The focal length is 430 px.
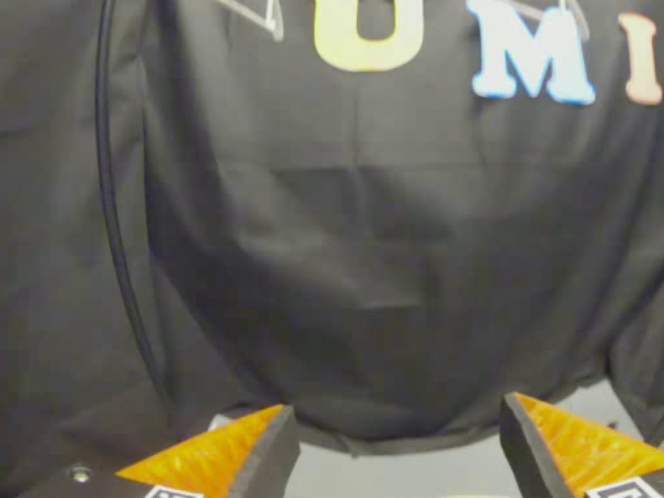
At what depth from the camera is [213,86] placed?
927 millimetres

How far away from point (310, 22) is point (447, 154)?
50.2 cm

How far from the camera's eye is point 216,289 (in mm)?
1060

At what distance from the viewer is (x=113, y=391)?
3.202ft

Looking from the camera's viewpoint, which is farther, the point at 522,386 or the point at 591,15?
the point at 522,386

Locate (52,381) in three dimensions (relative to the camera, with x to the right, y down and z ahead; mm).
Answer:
(-686, 386, 810)

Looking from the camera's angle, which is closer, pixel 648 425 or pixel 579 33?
pixel 579 33

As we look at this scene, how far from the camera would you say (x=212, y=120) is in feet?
3.090

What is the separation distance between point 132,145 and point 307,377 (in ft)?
2.758

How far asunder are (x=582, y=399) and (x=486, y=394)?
424 mm

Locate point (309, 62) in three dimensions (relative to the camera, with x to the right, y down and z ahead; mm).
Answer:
(-64, -493, 891)

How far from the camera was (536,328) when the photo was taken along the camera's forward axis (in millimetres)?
997

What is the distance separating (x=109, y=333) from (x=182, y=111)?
0.679 meters

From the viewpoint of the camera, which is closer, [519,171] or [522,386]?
[519,171]

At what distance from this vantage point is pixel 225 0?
88.5 cm

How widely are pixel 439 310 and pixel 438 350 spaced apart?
13.8 cm

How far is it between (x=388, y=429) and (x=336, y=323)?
451 mm

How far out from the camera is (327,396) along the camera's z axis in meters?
1.128

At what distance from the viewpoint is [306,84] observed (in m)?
0.901

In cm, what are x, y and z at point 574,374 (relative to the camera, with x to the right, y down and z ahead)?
(72.4, 46.8, 108.5)

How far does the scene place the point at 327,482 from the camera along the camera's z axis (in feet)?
3.402
